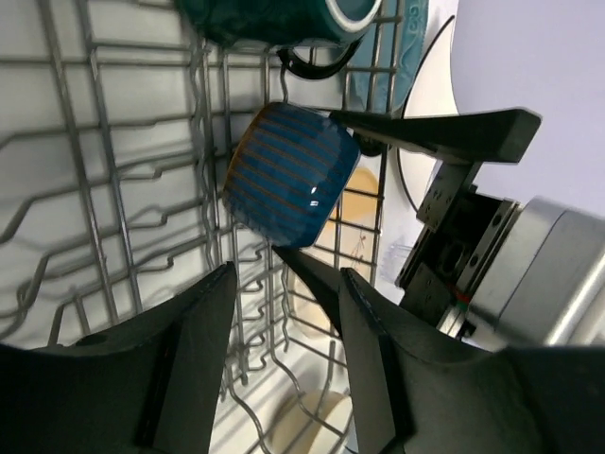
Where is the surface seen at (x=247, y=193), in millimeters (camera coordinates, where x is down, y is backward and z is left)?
(-21, -216, 31)

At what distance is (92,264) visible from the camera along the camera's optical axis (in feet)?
0.664

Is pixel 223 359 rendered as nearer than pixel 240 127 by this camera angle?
Yes

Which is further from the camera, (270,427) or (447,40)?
(447,40)

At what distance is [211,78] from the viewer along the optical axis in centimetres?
23.4

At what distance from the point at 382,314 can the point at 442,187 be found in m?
0.150

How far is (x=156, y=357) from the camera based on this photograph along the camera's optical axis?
0.232ft

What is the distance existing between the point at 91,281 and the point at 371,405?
18.1 cm

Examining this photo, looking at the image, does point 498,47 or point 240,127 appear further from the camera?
point 498,47

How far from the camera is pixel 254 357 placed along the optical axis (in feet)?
1.181

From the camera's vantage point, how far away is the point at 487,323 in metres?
0.105

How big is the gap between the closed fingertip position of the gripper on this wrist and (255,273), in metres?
0.182

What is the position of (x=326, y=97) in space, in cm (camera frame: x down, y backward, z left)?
(-12.3, -34.6, -2.4)

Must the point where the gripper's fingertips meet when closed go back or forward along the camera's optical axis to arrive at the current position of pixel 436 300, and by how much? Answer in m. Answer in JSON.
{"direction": "forward", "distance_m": 0.022}

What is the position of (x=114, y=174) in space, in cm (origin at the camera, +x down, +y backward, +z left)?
(-3.0, -19.8, 10.0)

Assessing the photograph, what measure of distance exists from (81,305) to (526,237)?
21.5 cm

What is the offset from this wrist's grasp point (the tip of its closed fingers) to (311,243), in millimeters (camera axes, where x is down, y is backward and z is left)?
(-9, -83, -12)

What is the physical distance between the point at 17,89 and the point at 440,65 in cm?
54.1

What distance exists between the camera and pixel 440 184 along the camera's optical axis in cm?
22.6

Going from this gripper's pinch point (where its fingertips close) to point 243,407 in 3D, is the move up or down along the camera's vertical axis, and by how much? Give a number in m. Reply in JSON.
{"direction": "down", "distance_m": 0.157}

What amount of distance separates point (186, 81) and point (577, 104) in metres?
0.636

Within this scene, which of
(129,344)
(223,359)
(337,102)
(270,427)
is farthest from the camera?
(270,427)

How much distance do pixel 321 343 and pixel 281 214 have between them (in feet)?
1.034

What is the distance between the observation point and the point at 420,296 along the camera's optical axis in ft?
0.625

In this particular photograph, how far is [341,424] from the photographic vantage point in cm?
46.6

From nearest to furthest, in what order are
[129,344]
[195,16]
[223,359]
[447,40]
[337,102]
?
[129,344]
[223,359]
[195,16]
[337,102]
[447,40]

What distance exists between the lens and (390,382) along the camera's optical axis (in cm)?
6.5
